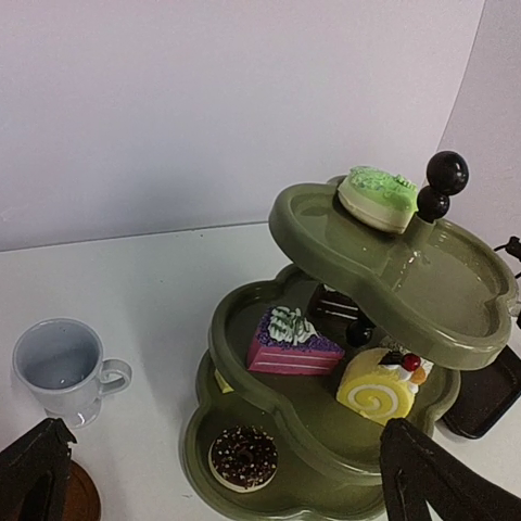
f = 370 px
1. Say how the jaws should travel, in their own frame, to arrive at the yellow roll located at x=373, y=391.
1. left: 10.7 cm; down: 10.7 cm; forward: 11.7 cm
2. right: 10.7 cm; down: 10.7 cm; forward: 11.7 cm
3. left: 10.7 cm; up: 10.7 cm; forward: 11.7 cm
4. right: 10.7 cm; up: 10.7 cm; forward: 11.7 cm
2. right: 10.7 cm; down: 10.7 cm; forward: 11.7 cm
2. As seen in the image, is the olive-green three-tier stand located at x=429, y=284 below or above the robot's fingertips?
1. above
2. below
1. above
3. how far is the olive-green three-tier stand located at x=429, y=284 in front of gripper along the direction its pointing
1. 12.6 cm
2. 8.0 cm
1. 12.6 cm
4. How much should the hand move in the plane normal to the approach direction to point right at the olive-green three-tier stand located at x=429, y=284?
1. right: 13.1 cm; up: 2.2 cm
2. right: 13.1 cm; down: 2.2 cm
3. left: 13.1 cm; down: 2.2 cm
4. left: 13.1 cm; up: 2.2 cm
2. right: 13.1 cm; down: 2.2 cm
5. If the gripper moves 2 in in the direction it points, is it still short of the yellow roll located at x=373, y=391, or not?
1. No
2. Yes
2. Yes
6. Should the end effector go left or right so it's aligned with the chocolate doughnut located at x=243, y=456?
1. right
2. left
1. right
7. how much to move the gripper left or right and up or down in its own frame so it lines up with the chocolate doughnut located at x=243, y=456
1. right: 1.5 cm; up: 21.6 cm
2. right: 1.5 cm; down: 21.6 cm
2. right: 1.5 cm; down: 21.6 cm
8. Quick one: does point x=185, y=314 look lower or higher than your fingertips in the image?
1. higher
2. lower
1. higher
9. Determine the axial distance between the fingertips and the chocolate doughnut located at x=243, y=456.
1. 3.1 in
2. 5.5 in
2. 5.5 in
